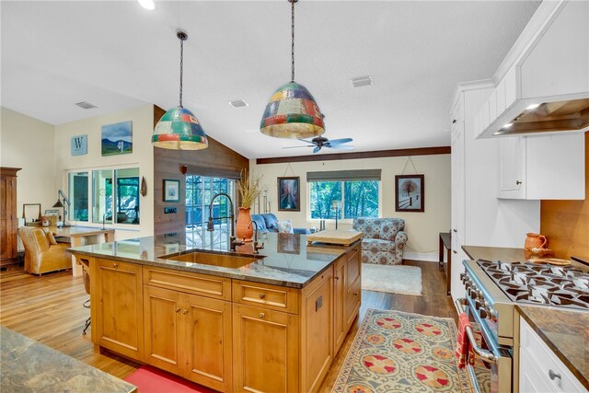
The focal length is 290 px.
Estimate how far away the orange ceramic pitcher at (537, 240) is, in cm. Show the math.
Endpoints: (524, 241), (548, 241)
Actual size ≈ 18.0 cm
Apparent size = 548 − 524 = 24 px
Distance from the camera = focal length × actual size ÷ apparent size = 290 × 18.0 ÷ 24 = 217.5 cm
